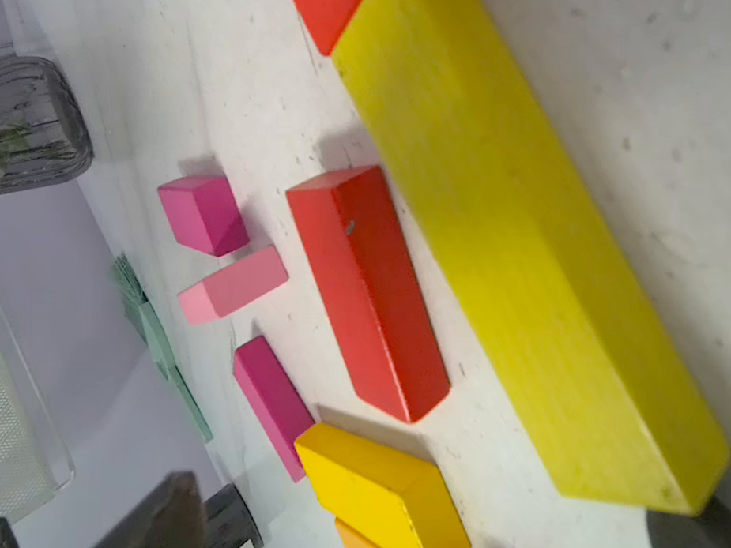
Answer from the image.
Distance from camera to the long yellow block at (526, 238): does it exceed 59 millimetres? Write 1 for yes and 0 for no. 1
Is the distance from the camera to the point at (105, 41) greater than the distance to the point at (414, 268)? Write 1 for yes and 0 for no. 1
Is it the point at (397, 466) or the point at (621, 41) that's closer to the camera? The point at (621, 41).
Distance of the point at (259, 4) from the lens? 145 millimetres.
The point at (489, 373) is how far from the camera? 128 millimetres.
